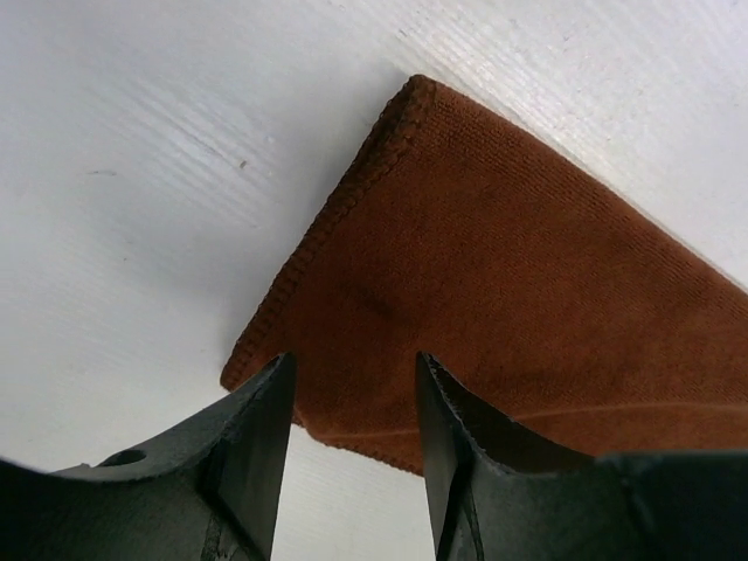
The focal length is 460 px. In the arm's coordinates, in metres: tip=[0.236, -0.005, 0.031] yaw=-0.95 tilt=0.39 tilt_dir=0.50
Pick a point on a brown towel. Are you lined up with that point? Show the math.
Brown towel: pixel (463, 246)
Spot straight below the gripper: (355, 324)
Offset right in the picture ≈ 0.037 m
Offset up in the picture ≈ 0.030 m
Picture right, in the arm's axes = (cos(yaw), sin(yaw)) = (cos(-0.95), sin(-0.95)) = (0.582, -0.813)
Picture up, in the arm's axes = (-sin(yaw), cos(yaw)) = (0.813, 0.582)
Move = offset right × picture right + offset up × picture up = 0.037 × (0.582, -0.813) + 0.030 × (0.813, 0.582) = (0.046, -0.013) m
Goal = tip + move = (0.236, -0.005) + (0.046, -0.013) = (0.282, -0.018) m
Distance to move = √(0.046² + (-0.013)²) = 0.048 m
Lined up (within 0.02 m)? 0.048 ≥ 0.02, so no
